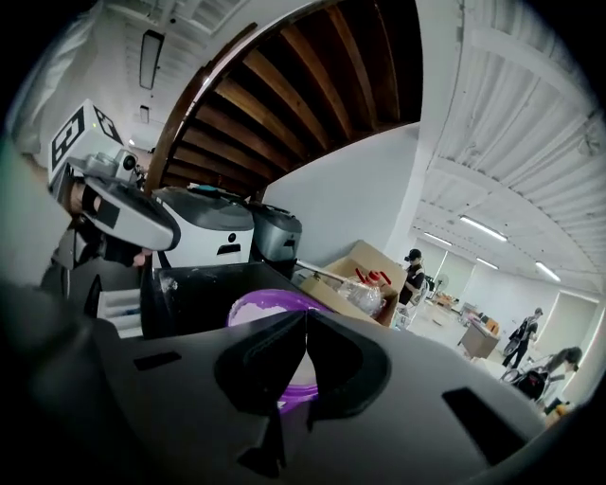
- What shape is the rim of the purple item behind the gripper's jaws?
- Its rim is rounded, and looks like a circle or oval.
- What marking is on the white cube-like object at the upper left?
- It has a black and white square pattern, like a printed visual marker.
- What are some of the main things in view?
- Staircase, cardboard box, purple-rimmed container, machines, people, ceiling lights
- Which is closer: the surface at 394,216, the point @ 261,306? Tell me briefly.
- The point @ 261,306, by the look of it.
